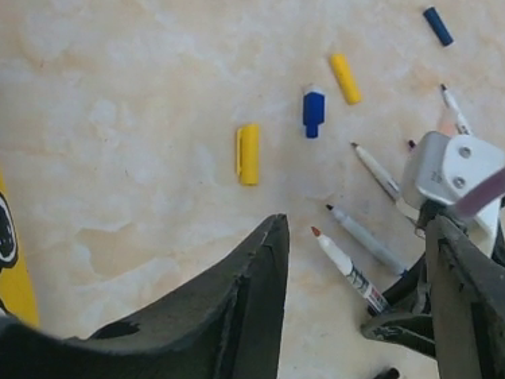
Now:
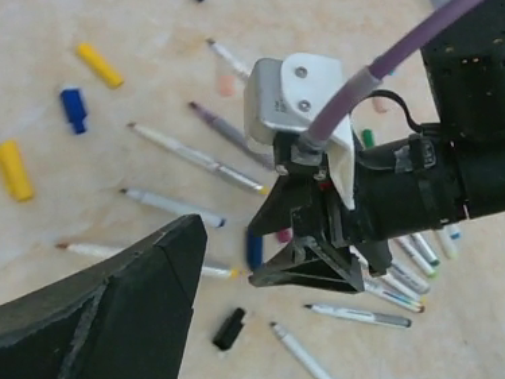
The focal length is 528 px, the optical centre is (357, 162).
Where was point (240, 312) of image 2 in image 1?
[394, 373]
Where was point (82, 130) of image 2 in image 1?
[314, 135]
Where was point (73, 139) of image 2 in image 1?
[302, 141]
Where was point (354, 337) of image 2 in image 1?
out of view
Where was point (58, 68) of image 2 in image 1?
[311, 69]
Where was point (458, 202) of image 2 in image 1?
moved
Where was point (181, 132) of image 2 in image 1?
[393, 167]
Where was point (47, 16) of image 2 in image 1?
[316, 20]
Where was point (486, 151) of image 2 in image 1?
moved
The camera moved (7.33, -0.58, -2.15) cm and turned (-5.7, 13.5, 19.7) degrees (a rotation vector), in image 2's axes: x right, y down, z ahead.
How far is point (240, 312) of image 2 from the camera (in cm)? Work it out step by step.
Match in image 1: (394, 373)
Lens distortion: small
Corrected for the turn = (394, 373) rotated by (5.7, -13.5, -19.7) degrees = (330, 312)
Parallax in x = 330 - 240 = 90 px
Pixels from centre = 330 - 357 = -27 px
Depth = (focal length * move right - pixels from centre * move ahead) / parallax = (528 * 7.33 - (-27) * (-2.15)) / 90 = (3870.24 - 58.05) / 90 = 3812.19 / 90 = 42.4 cm
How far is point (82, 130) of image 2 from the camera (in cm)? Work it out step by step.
Match in image 1: (314, 135)
Lens distortion: small
Corrected for the turn = (314, 135) rotated by (5.7, -13.5, -19.7) degrees = (169, 119)
Parallax in x = 169 - 82 = 87 px
Pixels from centre = 169 - 357 = -188 px
Depth = (focal length * move right - pixels from centre * move ahead) / parallax = (528 * 7.33 - (-188) * (-2.15)) / 87 = (3870.24 - 404.2) / 87 = 3466.04 / 87 = 39.8 cm
